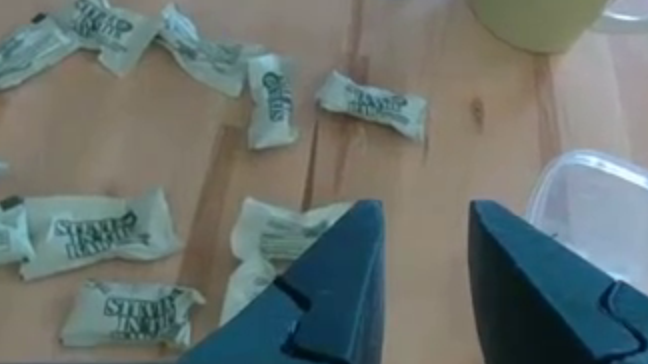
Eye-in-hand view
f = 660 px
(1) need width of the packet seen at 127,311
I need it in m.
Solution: 0.021
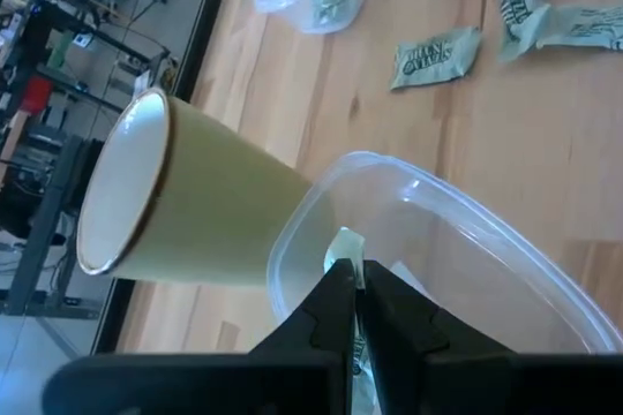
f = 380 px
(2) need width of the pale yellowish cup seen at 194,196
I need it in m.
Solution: 0.108
